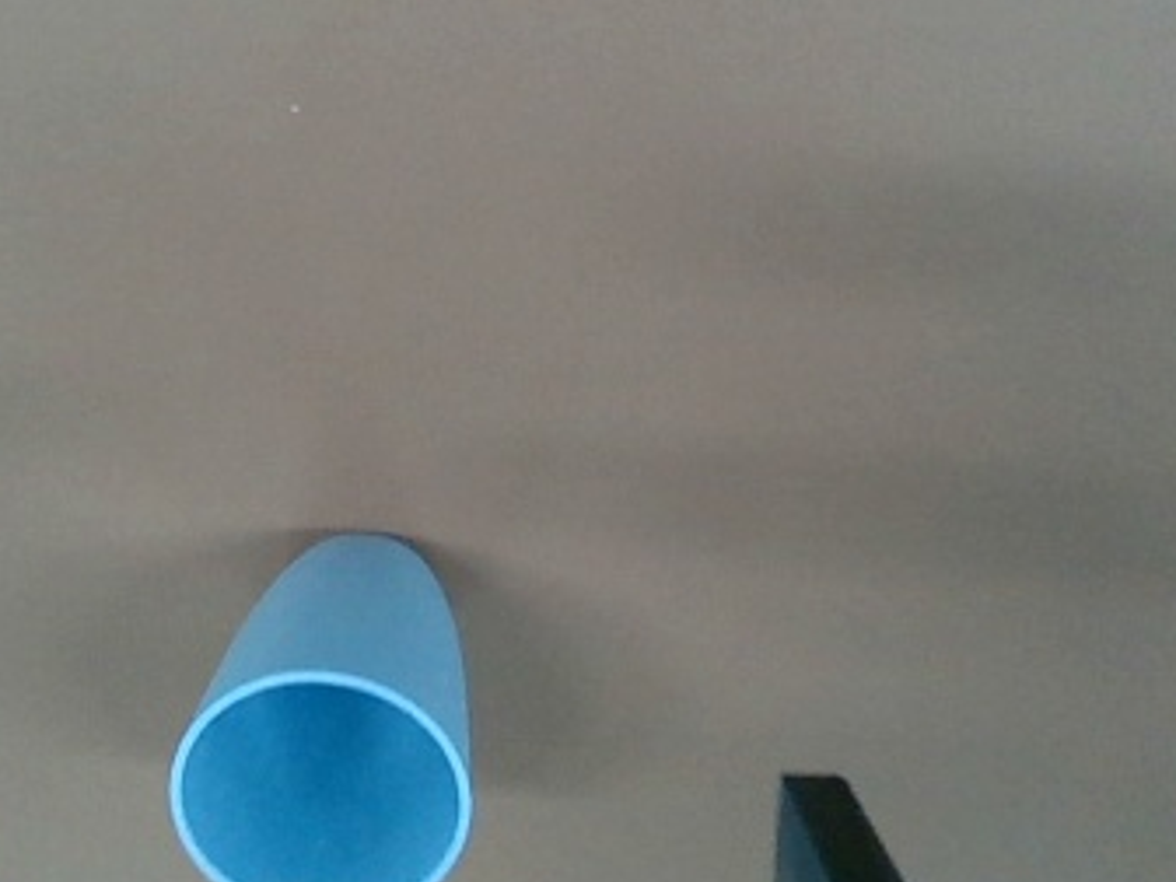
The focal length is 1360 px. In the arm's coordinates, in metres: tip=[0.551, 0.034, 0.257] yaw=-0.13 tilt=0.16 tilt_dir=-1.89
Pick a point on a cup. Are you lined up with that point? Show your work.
Cup: pixel (320, 778)
Spot straight below the gripper: (462, 276)
Error right in the picture ≈ -0.044 m
Error up in the picture ≈ -0.143 m
Picture right, in the arm's axes = (cos(yaw), sin(yaw)) = (cos(-0.13), sin(-0.13)) = (0.992, -0.130)
Picture up, in the arm's axes = (-sin(yaw), cos(yaw)) = (0.130, 0.992)
Move = error right * picture right + error up * picture up = -0.044 * (0.992, -0.130) + (-0.143) * (0.130, 0.992) = (-0.062, -0.136) m
Target = tip + move = (0.551, 0.034) + (-0.062, -0.136) = (0.489, -0.102) m
Length of the move = sqrt((-0.062)^2 + (-0.136)^2) = 0.149 m
Lined up (within 0.02 m)? 0.149 >= 0.02, so no
